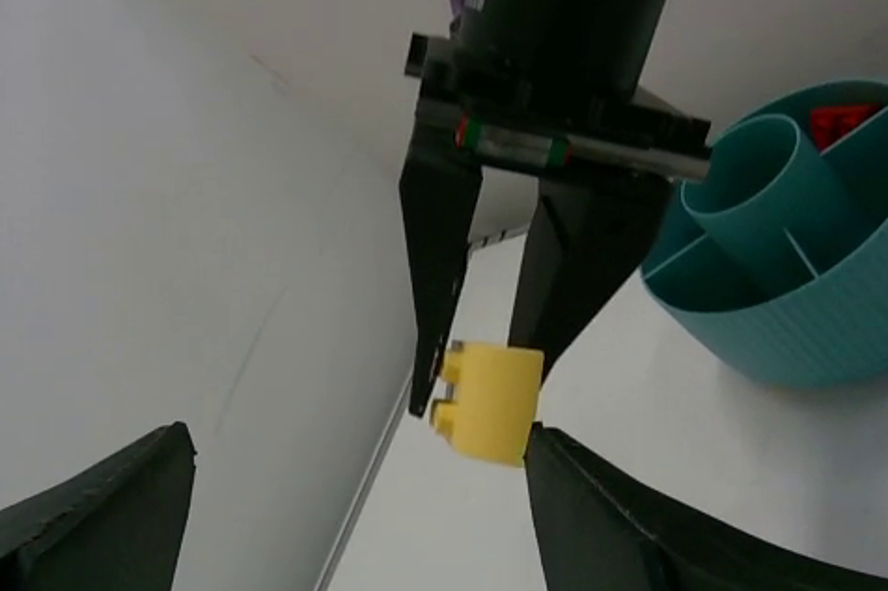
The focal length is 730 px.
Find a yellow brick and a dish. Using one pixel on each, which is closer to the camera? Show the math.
Yellow brick: pixel (489, 405), depth ≈ 20.5 cm
Dish: pixel (831, 308), depth ≈ 33.2 cm
Compare the depths: 20.5 < 33.2
Closer: yellow brick
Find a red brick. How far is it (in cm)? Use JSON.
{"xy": [840, 118], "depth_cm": 37.9}
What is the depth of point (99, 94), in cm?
69.3
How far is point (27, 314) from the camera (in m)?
0.64
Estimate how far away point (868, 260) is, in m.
0.32
